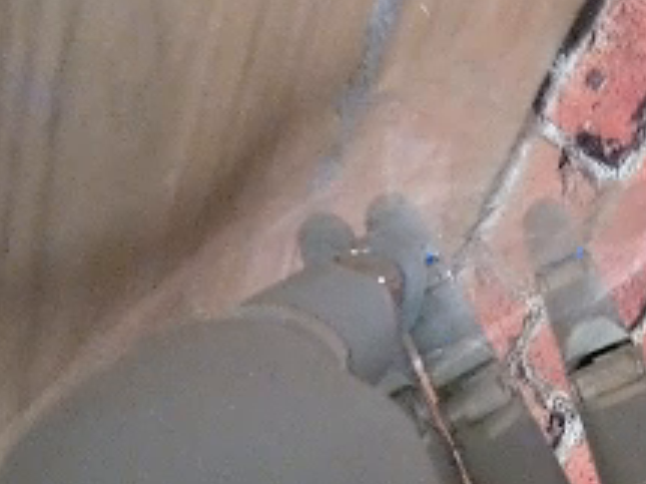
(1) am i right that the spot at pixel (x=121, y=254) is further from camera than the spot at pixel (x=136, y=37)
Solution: yes
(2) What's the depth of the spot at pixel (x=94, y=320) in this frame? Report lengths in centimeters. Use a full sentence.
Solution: The depth at the spot at pixel (x=94, y=320) is 17.3 cm.
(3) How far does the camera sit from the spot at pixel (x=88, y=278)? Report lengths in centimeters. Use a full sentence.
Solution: The camera sees the spot at pixel (x=88, y=278) at a depth of 16.4 cm.
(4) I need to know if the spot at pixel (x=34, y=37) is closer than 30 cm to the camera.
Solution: yes
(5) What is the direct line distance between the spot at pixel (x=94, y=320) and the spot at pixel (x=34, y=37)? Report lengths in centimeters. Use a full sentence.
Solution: From the spot at pixel (x=94, y=320) to the spot at pixel (x=34, y=37) it is 6.6 cm.
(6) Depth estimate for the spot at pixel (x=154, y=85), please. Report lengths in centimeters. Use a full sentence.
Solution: From the viewpoint of this photo, the spot at pixel (x=154, y=85) is 15.4 cm away.
